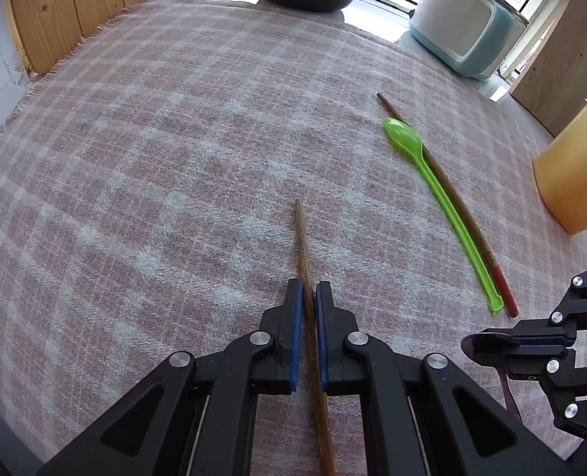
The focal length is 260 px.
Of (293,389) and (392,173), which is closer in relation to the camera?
(293,389)

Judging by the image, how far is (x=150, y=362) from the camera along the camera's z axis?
10.3 centimetres

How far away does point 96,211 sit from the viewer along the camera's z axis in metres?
0.123

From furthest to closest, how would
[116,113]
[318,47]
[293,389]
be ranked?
[318,47] > [116,113] > [293,389]

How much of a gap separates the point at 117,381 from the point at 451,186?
25.2 centimetres

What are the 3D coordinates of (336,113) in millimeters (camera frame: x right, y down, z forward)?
(32, -94, 176)

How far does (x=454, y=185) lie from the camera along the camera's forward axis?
0.574 feet

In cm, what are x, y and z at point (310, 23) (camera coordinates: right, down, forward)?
(1.7, -25.6, 23.0)

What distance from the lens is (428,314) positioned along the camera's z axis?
0.443ft

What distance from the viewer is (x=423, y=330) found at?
0.131m

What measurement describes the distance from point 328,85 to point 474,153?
0.155m

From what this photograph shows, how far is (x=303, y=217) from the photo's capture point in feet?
0.471

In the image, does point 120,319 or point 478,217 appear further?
point 478,217

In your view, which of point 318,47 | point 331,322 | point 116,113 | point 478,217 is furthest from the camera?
point 318,47

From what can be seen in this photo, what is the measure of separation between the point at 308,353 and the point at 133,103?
21.1 centimetres

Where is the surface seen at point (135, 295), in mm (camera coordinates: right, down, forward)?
(-82, 31, 113)

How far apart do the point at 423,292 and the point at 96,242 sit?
0.196 metres

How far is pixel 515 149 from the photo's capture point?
0.733ft

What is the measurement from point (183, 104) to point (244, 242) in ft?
0.380

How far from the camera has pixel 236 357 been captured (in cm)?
7.2

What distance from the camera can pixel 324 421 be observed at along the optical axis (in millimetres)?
107

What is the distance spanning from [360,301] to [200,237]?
0.091 m

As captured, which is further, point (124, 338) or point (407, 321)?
point (407, 321)
